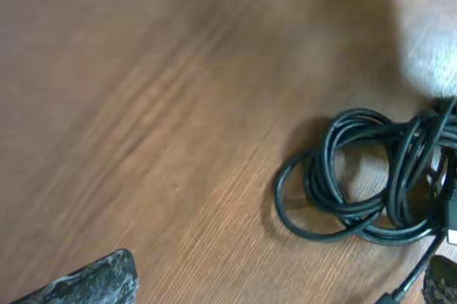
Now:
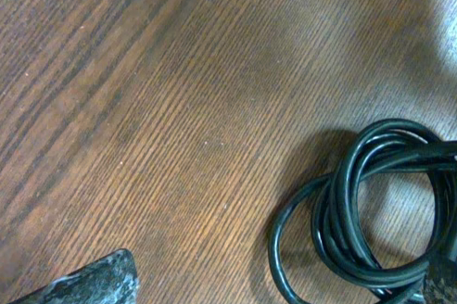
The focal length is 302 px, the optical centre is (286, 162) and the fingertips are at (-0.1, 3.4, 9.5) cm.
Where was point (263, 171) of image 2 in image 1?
[273, 142]
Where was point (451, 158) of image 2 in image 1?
[398, 133]
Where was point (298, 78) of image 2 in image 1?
[298, 83]
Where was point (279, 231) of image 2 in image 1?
[282, 180]
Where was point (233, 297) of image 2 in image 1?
[248, 226]
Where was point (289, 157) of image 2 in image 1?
[291, 134]
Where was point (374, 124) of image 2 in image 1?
[346, 111]
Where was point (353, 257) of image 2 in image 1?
[329, 196]
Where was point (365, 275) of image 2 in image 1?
[337, 207]
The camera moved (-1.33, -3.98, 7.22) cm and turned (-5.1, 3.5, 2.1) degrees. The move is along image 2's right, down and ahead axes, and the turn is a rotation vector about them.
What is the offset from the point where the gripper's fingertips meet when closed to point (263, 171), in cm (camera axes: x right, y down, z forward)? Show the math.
In image 1: (273, 142)
Lens distortion: small
With the camera's turn undone = (273, 142) rotated by (5.1, -3.5, -2.1) degrees = (253, 115)
Disparity in y = 115 - 171 = -56 px
Pixels from centre = 115 - 162 = -47 px
Depth = (focal length · move down - pixels from centre · move ahead) / disparity = (302 · (-3.98) - (-47) · 7.22) / (-56) = (-1201.96 - (-339.34)) / (-56) = -862.62 / (-56) = 15.4 cm
Right of the camera = (x - centre x) · depth / focal length = (263 - 286) · 15.4 / 302 = -1.2 cm
Down from the camera = (y - centre y) · depth / focal length = (171 - 162) · 15.4 / 302 = 0.5 cm
Offset = (right, down, depth) - fingertips = (-1.2, 0.5, 15.4) - (-0.1, 3.4, 9.5) = (-1.1, -2.9, 5.9) cm
Between the fingers? no
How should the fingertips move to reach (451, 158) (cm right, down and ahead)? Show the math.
In image 1: (398, 133)
Lens distortion: small
With the camera's turn undone = (398, 133) rotated by (5.1, -3.5, -2.1) degrees = (377, 103)
Disparity in x = 377 - 451 = -74 px
Pixels from centre = 377 - 286 = 91 px
Depth = (focal length · move right - pixels from centre · move ahead) / disparity = (302 · (-1.33) - 91 · 7.22) / (-74) = (-401.66 - 657.02) / (-74) = -1058.68 / (-74) = 14.3 cm
Right of the camera = (x - centre x) · depth / focal length = (451 - 286) · 14.3 / 302 = 7.8 cm
Down from the camera = (y - centre y) · depth / focal length = (158 - 162) · 14.3 / 302 = -0.2 cm
Offset = (right, down, depth) - fingertips = (7.8, -0.2, 14.3) - (-0.1, 3.4, 9.5) = (7.9, -3.6, 4.8) cm
Between the fingers? no
